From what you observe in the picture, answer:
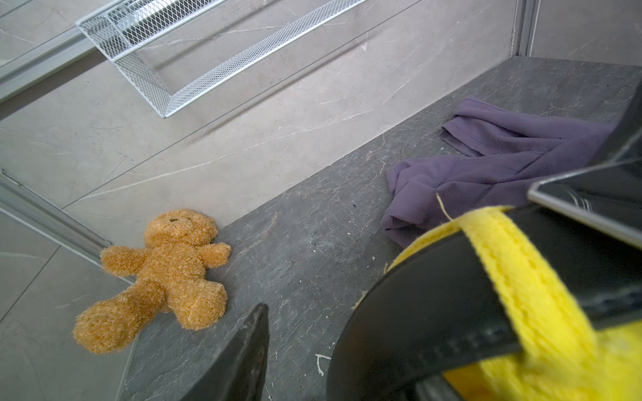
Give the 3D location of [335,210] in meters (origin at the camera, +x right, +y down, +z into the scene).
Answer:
(0.032, 0.038, 0.480)

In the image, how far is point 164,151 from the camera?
1.595 ft

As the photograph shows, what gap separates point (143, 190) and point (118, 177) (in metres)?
0.05

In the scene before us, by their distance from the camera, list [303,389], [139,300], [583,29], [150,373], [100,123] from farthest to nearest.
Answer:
1. [583,29]
2. [100,123]
3. [150,373]
4. [139,300]
5. [303,389]

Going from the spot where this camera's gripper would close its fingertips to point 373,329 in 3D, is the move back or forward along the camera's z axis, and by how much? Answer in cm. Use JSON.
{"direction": "back", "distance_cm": 2.1}

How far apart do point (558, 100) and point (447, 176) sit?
291 mm

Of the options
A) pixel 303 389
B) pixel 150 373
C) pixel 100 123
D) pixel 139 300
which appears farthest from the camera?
pixel 100 123

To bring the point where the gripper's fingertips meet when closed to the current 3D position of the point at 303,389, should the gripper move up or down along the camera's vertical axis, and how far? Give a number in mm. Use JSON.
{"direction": "down", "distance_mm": 186}

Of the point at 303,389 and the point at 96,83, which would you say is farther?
the point at 96,83

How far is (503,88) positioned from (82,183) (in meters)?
0.97

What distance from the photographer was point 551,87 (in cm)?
47.9

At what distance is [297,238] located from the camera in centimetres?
46.9

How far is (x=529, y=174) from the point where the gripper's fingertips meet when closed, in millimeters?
382

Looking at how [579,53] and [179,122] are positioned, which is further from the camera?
[579,53]

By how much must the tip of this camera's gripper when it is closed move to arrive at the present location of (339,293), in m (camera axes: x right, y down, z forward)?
(0.030, 0.100, 0.257)

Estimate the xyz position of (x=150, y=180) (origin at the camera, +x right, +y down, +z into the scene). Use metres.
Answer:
(-0.382, -0.022, 0.505)

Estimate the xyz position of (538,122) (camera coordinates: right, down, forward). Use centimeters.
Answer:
(35.7, -10.5, 36.8)

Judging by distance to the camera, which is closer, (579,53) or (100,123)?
(100,123)

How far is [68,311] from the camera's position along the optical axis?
431 mm

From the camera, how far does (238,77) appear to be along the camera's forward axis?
1.529ft

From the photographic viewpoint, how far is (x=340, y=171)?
566mm

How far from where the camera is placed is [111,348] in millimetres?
311

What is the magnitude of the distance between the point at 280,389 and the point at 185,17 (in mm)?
502

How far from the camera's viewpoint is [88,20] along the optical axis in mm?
285

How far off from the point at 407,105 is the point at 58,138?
76.2cm

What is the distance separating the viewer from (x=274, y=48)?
36.3 cm

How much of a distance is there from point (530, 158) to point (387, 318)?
41.2cm
